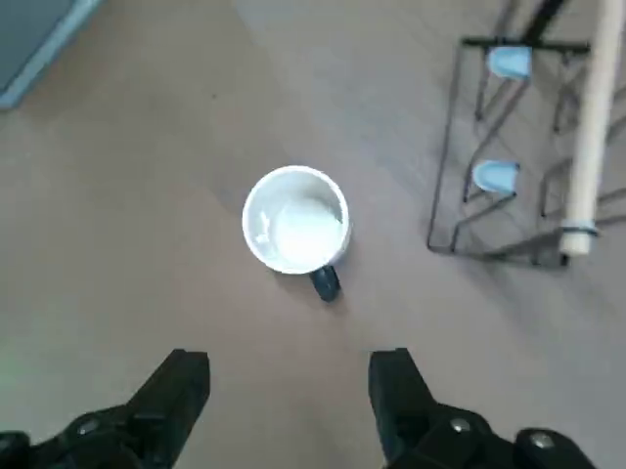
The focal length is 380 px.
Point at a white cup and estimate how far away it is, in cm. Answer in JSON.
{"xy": [294, 219], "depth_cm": 41.9}
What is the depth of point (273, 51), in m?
0.445
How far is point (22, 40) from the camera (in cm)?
46.4
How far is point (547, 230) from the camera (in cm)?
37.5
